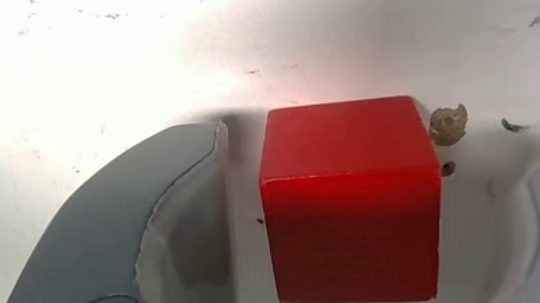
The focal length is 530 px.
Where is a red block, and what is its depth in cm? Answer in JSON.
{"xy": [351, 176], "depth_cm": 11.8}
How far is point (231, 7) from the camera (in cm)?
14.0
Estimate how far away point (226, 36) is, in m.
0.14
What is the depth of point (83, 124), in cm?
16.5
